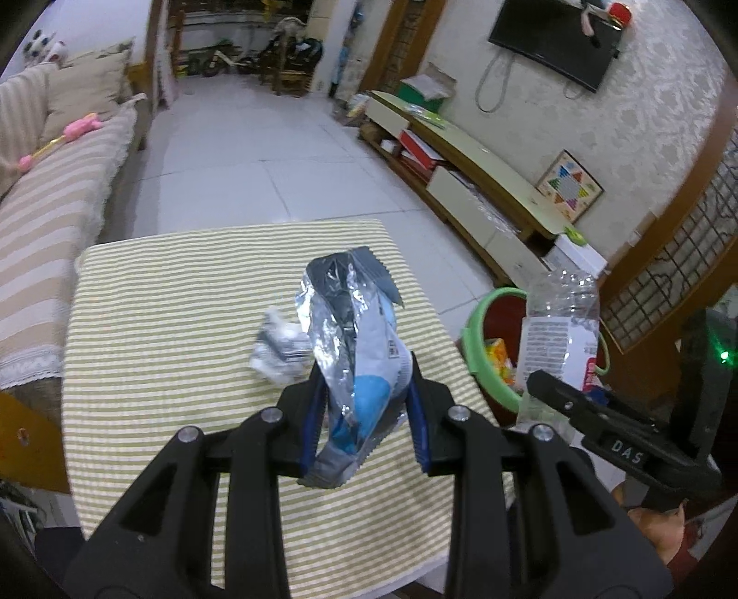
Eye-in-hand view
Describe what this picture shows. A black gripper holds a crumpled silver and blue wrapper above a table with a striped cloth in a living room, while a hand at the right holds another black device near a clear bottle.
Given the crumpled wad at (277, 355) and the wrapper at (355, 350), return the one farther from the camera. Tell me briefly. Farther: the crumpled wad
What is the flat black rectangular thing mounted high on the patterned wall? It looks like a flat-screen television.
Of the desk at (185, 286) and the spot at (548, 166), which has the smaller depth? Tell me briefly. Looks like the desk at (185, 286).
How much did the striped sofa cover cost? The photo can't tell its price.
Depth to the spot at (461, 268), please. In meters, please. Tell me briefly. Maybe 1.28 m.
